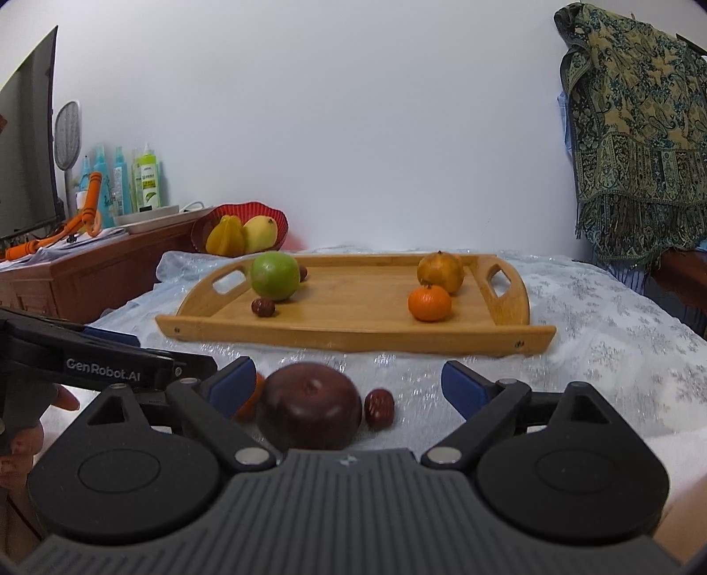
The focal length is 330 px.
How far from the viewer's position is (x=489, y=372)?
230 mm

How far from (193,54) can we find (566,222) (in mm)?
1145

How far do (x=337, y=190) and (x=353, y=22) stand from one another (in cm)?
45.6

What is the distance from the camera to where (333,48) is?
0.678 metres

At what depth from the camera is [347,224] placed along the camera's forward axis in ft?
2.657

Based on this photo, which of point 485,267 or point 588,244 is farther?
point 588,244

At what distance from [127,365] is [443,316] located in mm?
257

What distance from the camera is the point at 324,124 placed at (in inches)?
29.29

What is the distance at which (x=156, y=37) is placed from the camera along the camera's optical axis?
2.374 feet

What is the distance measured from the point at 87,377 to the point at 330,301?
286 mm

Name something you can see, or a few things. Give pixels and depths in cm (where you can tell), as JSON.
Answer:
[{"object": "red fruit bowl", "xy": [252, 209]}, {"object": "date", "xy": [379, 408], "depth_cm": 19.5}, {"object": "purple fruit", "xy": [309, 409], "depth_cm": 17.0}]

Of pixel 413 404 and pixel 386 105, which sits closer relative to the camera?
pixel 413 404

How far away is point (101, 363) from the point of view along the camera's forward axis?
4.58 inches

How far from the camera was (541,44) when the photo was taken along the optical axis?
1.853 ft

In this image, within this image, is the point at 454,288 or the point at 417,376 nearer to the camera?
the point at 417,376

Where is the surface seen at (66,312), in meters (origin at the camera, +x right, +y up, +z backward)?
(-0.445, -0.049, -0.375)

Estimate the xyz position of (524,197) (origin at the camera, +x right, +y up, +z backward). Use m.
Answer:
(0.423, 0.202, -0.703)

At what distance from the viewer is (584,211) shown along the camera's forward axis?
0.595m
